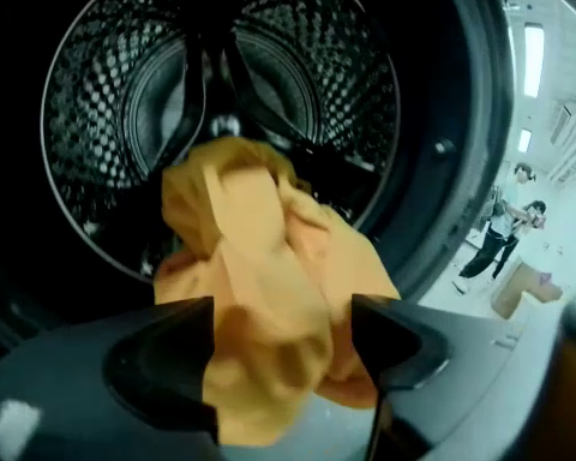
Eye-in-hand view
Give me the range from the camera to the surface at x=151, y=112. It's about 31.9 centimetres away.
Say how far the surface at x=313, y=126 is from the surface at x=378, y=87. They're about 24.8 centimetres apart.
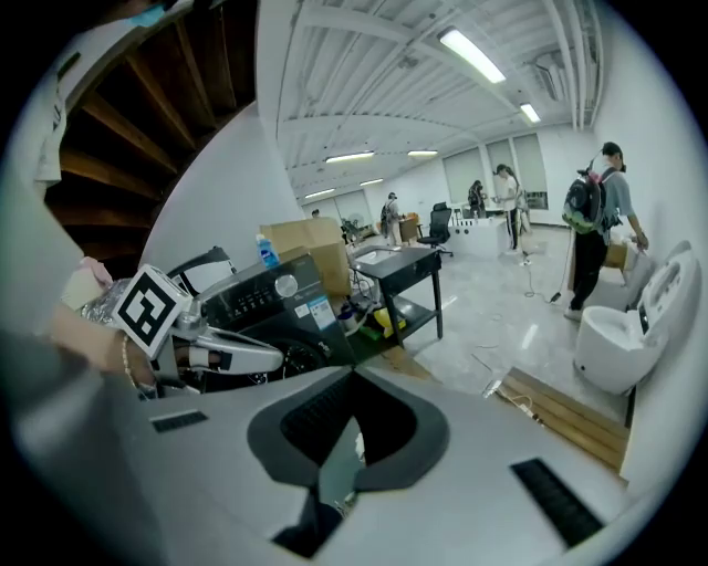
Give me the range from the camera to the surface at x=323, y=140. It's about 251.5 centimetres away.
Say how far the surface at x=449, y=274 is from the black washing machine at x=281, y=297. They're about 258.5 centimetres apart.
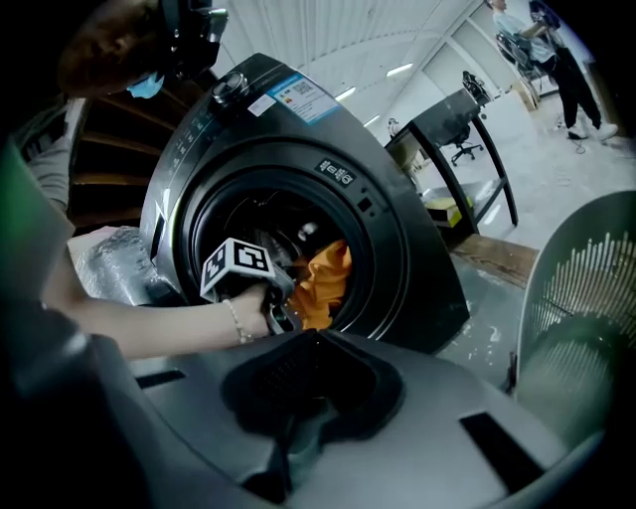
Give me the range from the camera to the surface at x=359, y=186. It's about 21.1 centimetres away.
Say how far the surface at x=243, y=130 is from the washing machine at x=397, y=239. They're about 30.4 centimetres apart.
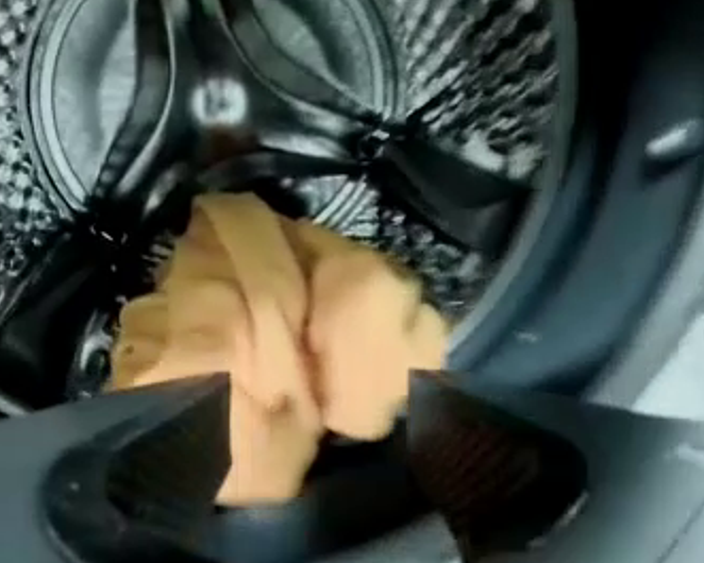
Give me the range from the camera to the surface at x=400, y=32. It's about 33.8 centimetres away.
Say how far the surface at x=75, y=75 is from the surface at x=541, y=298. They're about 53.7 centimetres apart.
